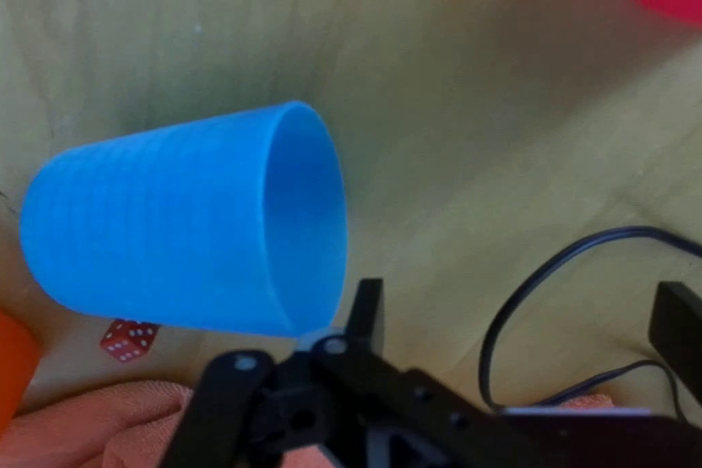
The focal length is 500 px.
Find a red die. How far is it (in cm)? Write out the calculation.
Position in the image: (128, 339)
Endpoints: (109, 328), (149, 348)
Span in pixels = sqrt((149 - 109)**2 + (348 - 328)**2) = 45 px
Physical span ~ 2.0 cm
Depth = focal length * physical span / span in pixels = 500 * 2.0 / 45 = 22.2 cm
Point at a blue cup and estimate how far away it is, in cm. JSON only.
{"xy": [185, 215], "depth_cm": 13.2}
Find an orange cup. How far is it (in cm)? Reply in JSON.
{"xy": [9, 342], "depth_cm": 22.9}
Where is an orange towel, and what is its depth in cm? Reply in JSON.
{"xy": [85, 444], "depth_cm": 27.6}
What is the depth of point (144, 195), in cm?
13.6
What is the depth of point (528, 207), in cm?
21.1
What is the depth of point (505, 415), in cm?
9.5
